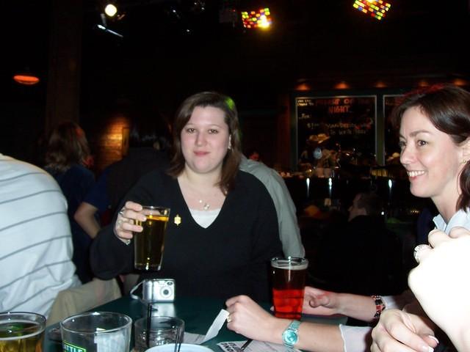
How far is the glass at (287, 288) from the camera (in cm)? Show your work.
Endpoints: (290, 257), (282, 318)
True span: about 14.4 cm
Apparent span = sqrt((290 - 282)^2 + (318 - 257)^2) = 62 px
Focal length: about 500 px
Depth = focal length * true span / apparent span = 500 * 14.4 / 62 = 116.1 cm
